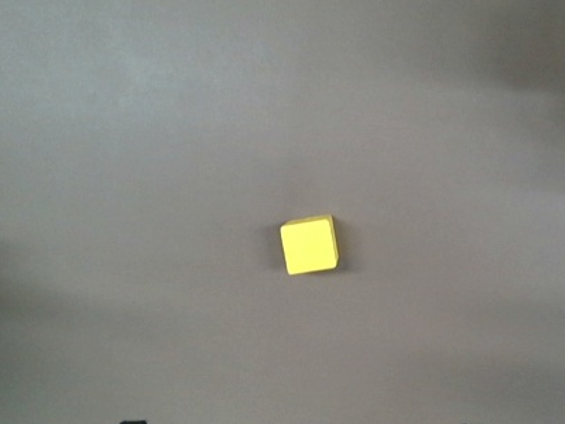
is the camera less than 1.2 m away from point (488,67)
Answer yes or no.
Yes.

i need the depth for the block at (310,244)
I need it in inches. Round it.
21

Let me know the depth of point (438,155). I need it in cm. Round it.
55

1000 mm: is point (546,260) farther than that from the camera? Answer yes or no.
No.

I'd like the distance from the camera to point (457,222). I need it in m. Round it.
0.55

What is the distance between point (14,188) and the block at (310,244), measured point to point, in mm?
340

